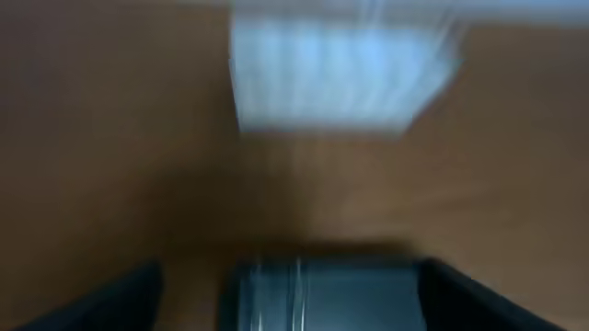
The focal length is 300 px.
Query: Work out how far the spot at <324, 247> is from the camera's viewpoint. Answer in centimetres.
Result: I'd estimate 25.4 centimetres.
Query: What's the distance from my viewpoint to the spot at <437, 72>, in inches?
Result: Looks like 10.0 inches.
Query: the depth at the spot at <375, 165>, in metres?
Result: Around 0.279 metres.
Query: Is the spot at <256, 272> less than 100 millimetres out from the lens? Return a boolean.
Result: false
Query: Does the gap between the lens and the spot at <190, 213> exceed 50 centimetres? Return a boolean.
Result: false
